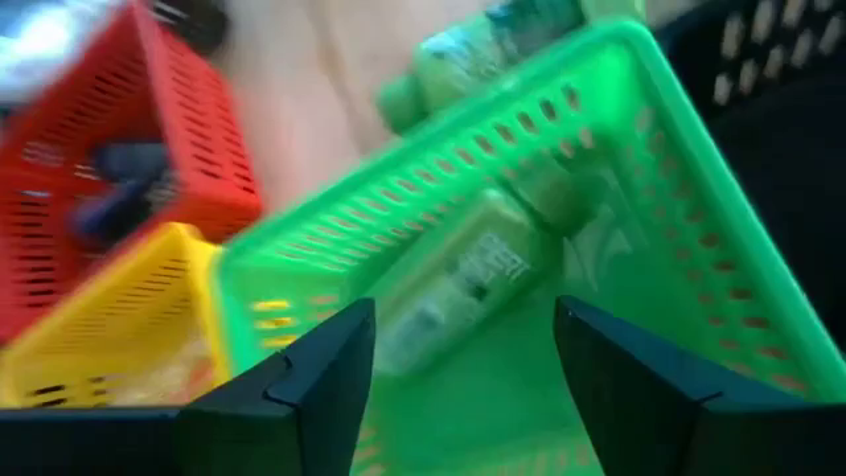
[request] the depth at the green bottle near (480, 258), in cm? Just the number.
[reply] 13.8
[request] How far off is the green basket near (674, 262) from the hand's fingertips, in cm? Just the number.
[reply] 6.8
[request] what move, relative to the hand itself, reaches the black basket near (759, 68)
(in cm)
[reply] right: 8.1, up: 5.8, forward: 3.1
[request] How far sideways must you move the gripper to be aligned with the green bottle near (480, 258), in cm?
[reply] right: 0.5
